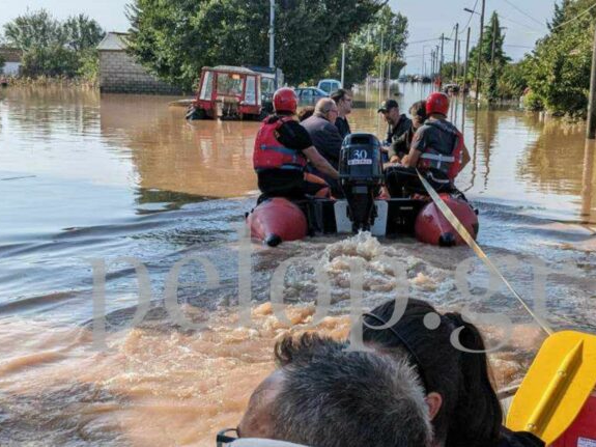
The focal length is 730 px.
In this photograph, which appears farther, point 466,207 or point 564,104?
point 564,104

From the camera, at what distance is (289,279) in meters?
6.39

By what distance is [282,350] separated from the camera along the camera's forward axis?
142 cm

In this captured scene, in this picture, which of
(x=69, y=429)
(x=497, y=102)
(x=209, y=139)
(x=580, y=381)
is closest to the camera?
(x=580, y=381)

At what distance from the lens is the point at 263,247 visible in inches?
294

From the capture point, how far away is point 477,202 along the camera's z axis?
11004 mm

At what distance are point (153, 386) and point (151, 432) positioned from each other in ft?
1.77

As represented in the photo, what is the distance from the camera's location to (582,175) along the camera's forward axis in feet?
45.4

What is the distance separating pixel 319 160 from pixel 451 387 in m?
6.48

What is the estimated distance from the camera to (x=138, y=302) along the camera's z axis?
19.0 feet

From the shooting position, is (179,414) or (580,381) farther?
(179,414)

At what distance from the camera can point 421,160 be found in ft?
27.3

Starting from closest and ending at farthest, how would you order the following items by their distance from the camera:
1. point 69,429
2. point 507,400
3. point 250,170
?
1. point 507,400
2. point 69,429
3. point 250,170

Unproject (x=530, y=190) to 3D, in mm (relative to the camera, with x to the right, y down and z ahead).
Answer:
(3855, -551, 12079)

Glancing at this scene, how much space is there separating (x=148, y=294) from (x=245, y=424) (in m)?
4.91

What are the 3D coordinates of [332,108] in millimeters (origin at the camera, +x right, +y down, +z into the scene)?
(429, -1444, 9119)

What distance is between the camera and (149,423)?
146 inches

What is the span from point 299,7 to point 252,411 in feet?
132

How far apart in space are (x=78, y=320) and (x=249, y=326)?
50.5 inches

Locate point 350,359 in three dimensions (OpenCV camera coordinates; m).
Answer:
(0.09, 0.24, 1.28)

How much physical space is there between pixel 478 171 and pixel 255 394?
1383 centimetres

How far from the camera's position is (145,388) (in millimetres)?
4102

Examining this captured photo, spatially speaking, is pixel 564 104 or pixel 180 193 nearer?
pixel 180 193
